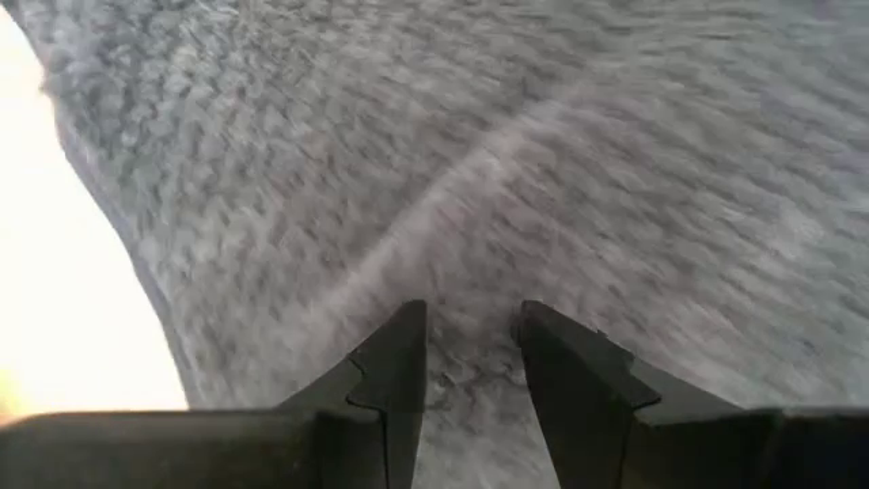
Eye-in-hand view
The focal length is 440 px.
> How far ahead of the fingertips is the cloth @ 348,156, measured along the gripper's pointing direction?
0.019 metres
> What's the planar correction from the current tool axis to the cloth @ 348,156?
left by 0.034 metres; up by 0.039 metres
